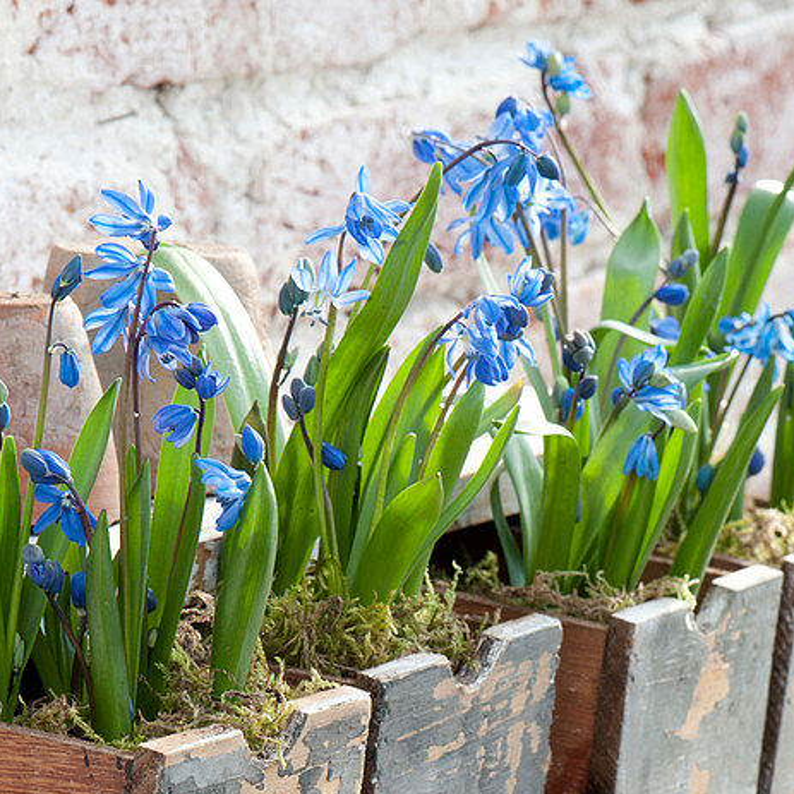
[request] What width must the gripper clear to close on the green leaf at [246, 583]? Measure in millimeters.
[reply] 14 mm
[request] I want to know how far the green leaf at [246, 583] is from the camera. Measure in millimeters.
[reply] 941 mm
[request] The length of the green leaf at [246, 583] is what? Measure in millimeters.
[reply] 65 mm
